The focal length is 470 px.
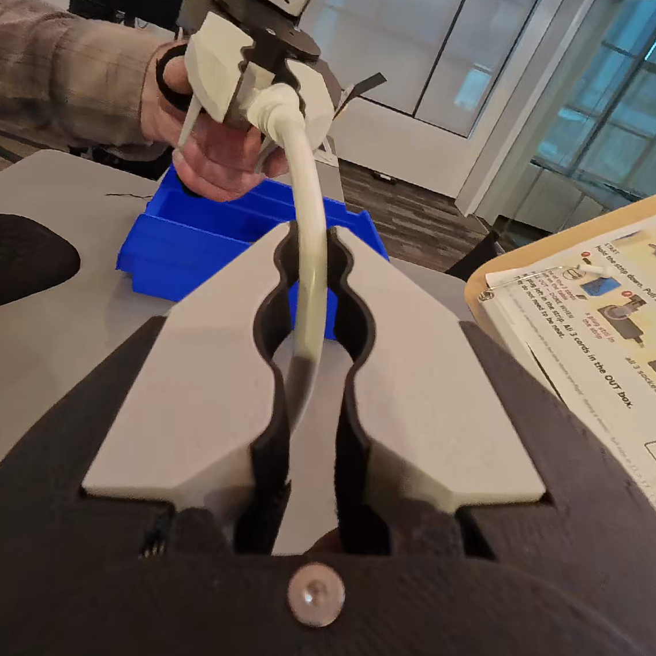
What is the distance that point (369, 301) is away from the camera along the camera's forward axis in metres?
0.100

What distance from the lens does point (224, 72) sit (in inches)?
7.49

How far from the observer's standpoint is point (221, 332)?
0.297ft

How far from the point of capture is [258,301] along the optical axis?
0.323 feet

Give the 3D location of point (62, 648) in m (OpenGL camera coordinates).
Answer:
(-0.026, -0.031, -0.049)

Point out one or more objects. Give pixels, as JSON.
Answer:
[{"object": "cord", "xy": [311, 260]}]

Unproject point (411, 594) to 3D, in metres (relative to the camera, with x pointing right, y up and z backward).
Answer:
(0.009, -0.028, -0.054)

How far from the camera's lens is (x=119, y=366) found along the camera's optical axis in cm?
8.3

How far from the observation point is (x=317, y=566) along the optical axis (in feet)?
0.182

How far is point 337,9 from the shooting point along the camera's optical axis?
173.42 inches

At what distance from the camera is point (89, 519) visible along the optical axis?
2.46 inches
